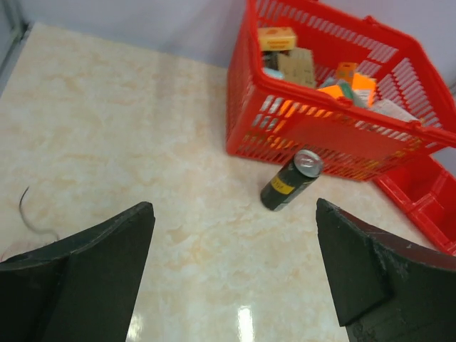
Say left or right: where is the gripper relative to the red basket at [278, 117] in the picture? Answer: Left.
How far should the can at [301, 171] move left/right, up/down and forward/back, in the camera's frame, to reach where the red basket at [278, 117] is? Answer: 3.5 cm to the left, 9.0 cm up, 1.8 cm forward.
